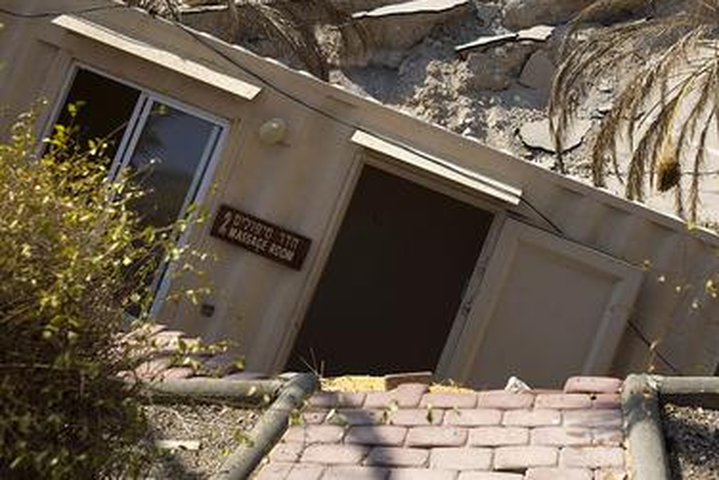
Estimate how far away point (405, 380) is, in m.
6.658
